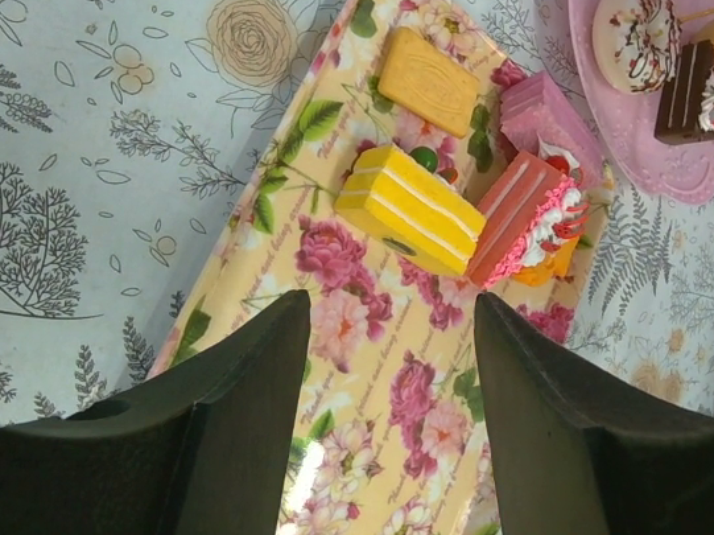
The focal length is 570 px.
> To get to the chocolate cake at pixel x=692, y=120, which way along the depth axis does the yellow cake at pixel x=396, y=200 move, closer to the camera or farther from it?
A. farther
B. closer
A
> Is the robot hand farther right than the sprinkled donut?
A. Yes
B. No
B
> Which way must the yellow cake at pixel x=396, y=200 move to reach the chocolate cake at pixel x=692, y=120, left or right?
A. right
B. left
A
> Starting at the yellow cake at pixel x=396, y=200 in the picture, would you move down or up to reach the sprinkled donut?
A. up
B. down
A
